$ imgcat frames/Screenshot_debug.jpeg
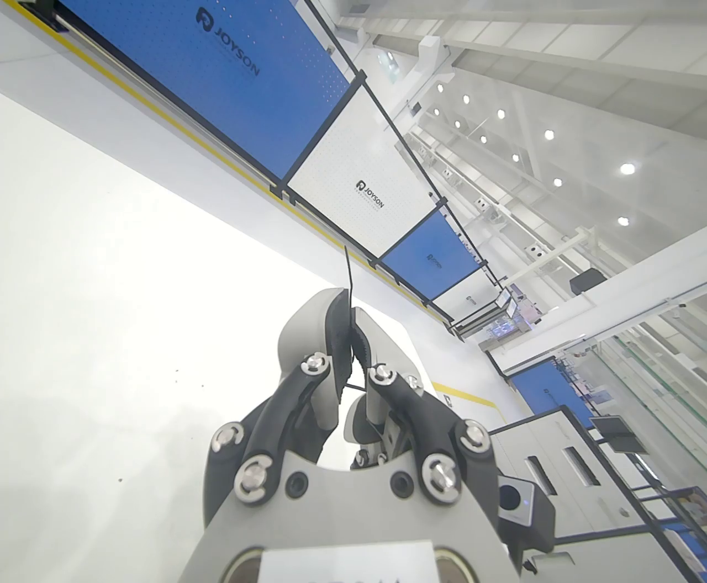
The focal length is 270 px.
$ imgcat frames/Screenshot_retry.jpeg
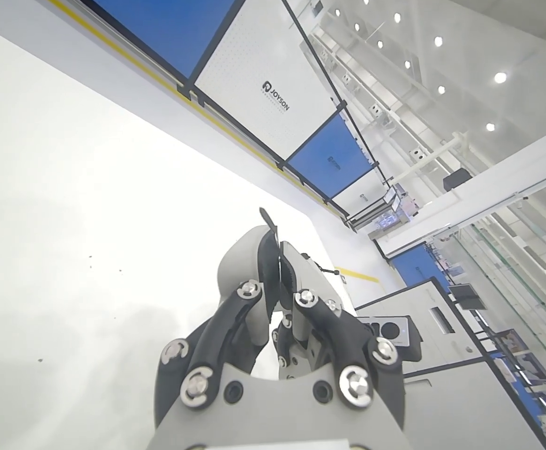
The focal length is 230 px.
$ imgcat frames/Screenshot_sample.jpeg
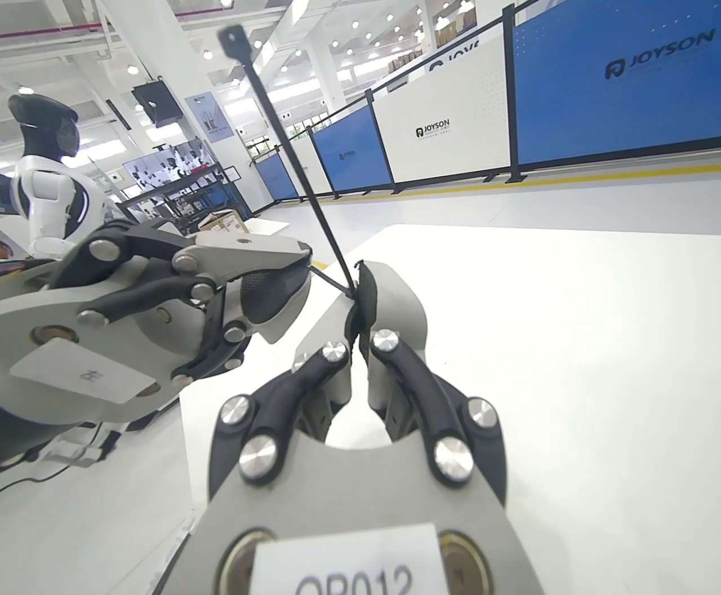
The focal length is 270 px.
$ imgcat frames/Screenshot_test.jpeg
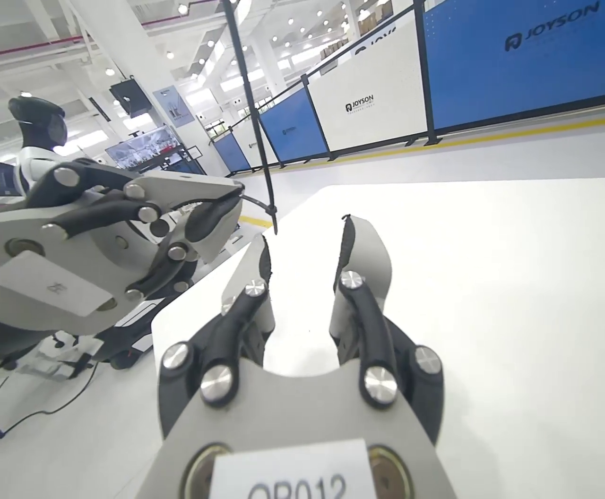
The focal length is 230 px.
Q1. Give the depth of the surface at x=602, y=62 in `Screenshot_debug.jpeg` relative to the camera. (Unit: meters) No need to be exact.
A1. 2.9 m from the camera.

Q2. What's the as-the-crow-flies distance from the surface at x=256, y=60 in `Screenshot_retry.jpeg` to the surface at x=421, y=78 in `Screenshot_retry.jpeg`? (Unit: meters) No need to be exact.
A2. roughly 5.0 m

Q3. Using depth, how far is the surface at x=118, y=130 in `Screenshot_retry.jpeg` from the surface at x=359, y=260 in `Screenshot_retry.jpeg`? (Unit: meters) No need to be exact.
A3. approx 3.2 m

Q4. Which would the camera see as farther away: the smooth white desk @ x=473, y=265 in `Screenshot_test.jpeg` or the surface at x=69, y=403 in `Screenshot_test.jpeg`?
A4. The surface at x=69, y=403 in `Screenshot_test.jpeg` is more distant.

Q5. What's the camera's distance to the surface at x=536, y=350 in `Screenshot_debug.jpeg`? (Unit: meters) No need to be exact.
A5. Close to 3.6 m.

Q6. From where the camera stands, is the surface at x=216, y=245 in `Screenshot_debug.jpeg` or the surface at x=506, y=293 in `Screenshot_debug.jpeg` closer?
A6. Closer: the surface at x=216, y=245 in `Screenshot_debug.jpeg`

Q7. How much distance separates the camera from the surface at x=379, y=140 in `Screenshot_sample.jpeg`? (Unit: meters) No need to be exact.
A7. 2.9 m from the camera.

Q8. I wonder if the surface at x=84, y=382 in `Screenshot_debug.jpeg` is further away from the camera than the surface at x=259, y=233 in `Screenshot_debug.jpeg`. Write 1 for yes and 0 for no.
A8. 0

